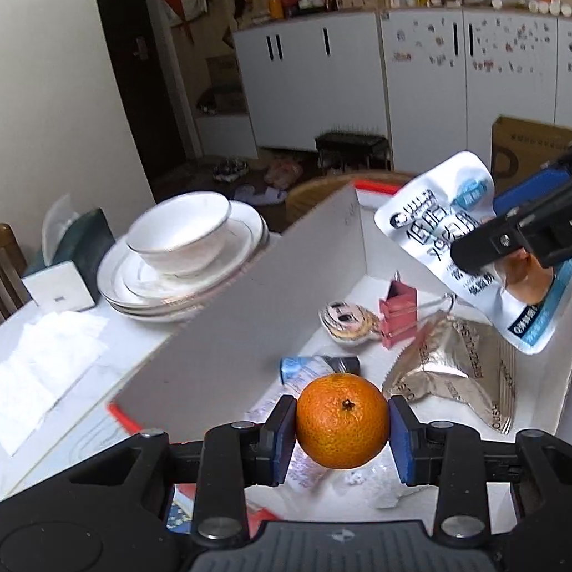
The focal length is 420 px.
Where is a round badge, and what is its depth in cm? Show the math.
Position in the image: (349, 319)
Edges: (322, 324), (379, 324)
Apparent size = 379 − 322 = 57 px
True size ≈ 4.9 cm
Distance = focal length × true size ÷ apparent size = 420 × 4.9 ÷ 57 = 36.1 cm
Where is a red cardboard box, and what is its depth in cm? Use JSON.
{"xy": [257, 319], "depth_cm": 30.3}
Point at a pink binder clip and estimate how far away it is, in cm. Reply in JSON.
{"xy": [398, 314], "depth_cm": 33.6}
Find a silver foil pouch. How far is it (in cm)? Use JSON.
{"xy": [457, 375], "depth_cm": 28.5}
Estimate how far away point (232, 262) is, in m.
0.421
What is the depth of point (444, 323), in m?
0.309
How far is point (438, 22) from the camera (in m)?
1.474
